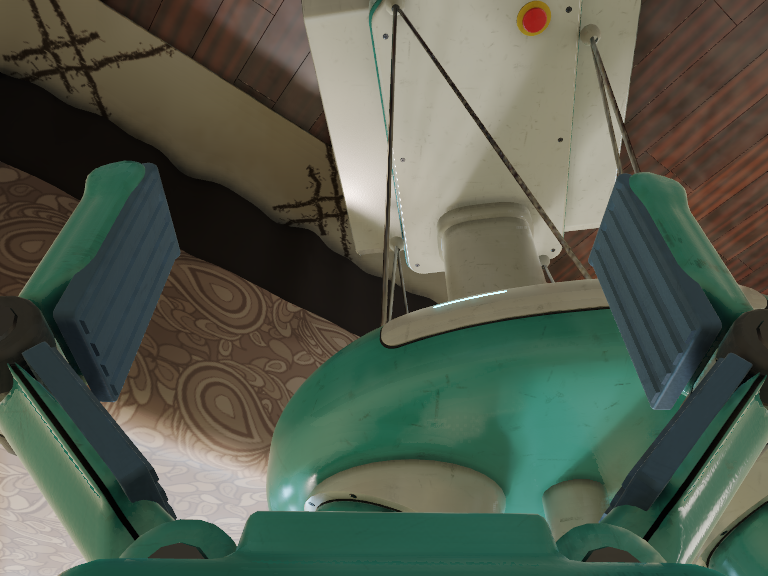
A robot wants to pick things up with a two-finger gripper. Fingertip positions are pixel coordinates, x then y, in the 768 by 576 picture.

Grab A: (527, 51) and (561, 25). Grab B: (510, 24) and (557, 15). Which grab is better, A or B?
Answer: B

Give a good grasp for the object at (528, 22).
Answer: [[515, 30], [552, 6]]

